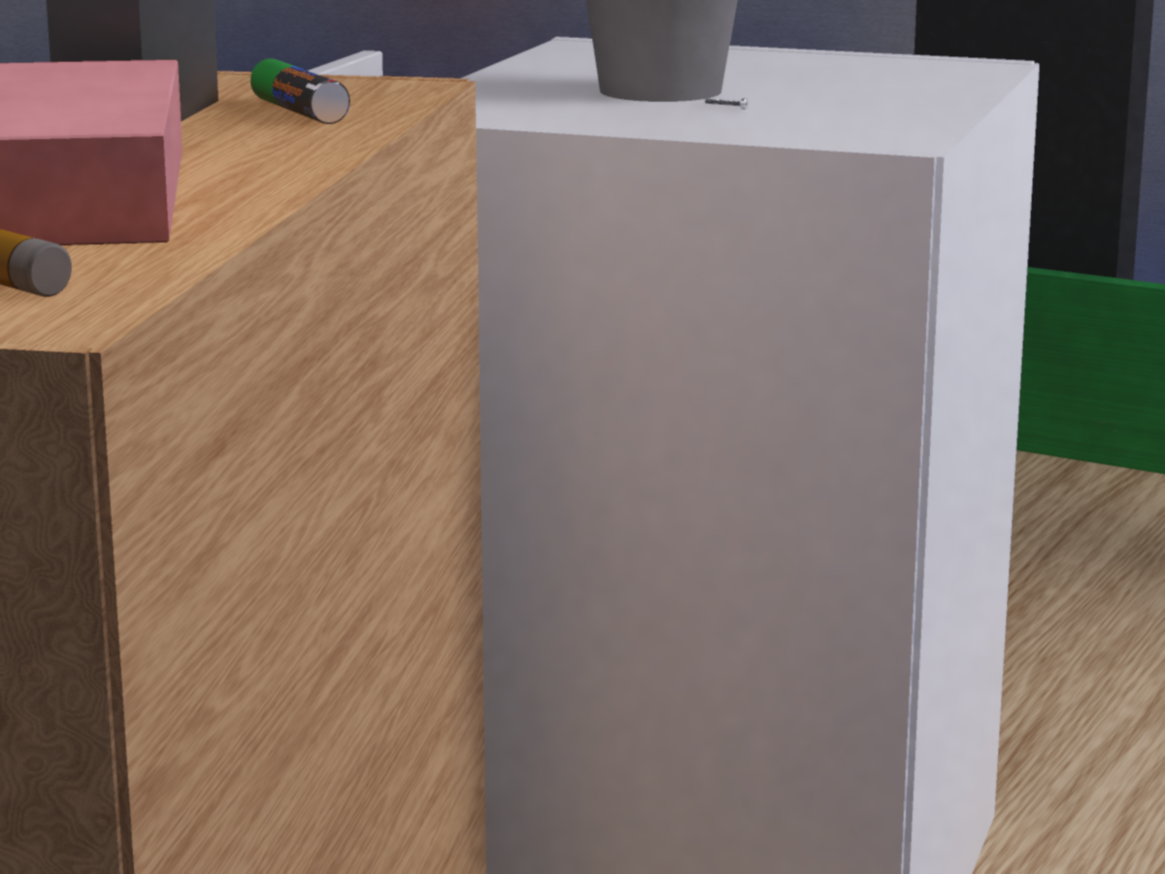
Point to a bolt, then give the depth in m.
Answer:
(728, 102), 1.195 m

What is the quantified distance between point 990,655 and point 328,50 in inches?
138.63

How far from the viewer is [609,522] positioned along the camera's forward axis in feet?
3.875

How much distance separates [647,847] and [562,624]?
0.127 m

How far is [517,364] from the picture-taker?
117.2 cm

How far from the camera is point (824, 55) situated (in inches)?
53.54

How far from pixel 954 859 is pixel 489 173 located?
1.583 ft

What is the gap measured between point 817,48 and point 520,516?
3.279 m

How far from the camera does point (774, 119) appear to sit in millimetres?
1166

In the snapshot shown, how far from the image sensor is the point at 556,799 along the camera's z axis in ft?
4.062

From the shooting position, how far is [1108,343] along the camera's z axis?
6.883ft

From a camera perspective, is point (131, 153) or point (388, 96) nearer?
point (131, 153)

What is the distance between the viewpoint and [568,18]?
451.1 centimetres

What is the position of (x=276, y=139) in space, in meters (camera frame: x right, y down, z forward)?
(-0.122, -0.119, 0.946)

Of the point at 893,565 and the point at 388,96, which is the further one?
the point at 893,565

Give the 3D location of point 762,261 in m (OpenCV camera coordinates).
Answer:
(0.085, -0.082, 1.115)

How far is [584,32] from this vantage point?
4.507 m

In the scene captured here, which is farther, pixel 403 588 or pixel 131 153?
pixel 403 588
